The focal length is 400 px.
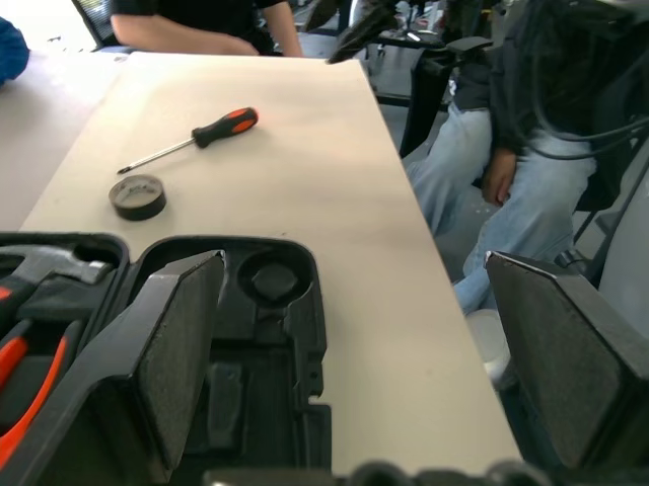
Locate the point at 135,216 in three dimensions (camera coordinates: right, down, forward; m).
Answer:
(-0.176, -0.028, 0.373)

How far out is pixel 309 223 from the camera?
0.383m

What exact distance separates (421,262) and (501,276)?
0.260 metres

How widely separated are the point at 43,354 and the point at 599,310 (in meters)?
0.306

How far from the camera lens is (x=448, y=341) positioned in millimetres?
301

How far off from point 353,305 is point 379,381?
0.214 ft

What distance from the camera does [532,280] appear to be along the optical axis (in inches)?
3.26

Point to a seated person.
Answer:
(506, 120)

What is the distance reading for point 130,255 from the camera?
31.1 centimetres

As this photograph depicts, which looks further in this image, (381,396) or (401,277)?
(401,277)

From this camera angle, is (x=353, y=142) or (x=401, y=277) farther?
(x=353, y=142)

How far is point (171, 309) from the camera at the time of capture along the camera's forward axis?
0.232 ft

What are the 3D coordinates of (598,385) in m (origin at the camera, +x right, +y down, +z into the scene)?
(0.045, 0.023, 0.064)

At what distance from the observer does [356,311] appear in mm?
315

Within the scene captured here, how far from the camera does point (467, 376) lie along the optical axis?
0.282 m

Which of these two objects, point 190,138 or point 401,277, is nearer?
point 401,277

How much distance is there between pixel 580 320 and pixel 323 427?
18.4 centimetres

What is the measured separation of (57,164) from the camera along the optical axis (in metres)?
0.434
